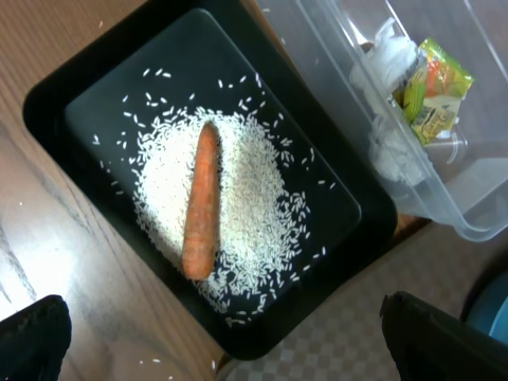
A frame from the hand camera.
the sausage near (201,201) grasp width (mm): 26
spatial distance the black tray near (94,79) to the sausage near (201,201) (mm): 135
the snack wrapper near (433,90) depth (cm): 27.5
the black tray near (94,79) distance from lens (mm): 285
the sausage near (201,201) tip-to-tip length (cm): 13.6
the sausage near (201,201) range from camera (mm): 282
